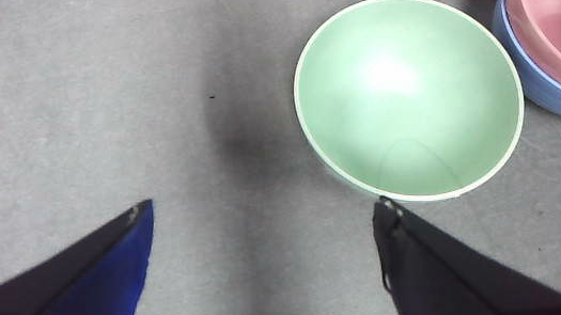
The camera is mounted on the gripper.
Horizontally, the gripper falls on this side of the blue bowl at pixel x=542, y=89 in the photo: left
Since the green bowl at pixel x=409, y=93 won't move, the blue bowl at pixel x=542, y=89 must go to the left in the image to meet it.
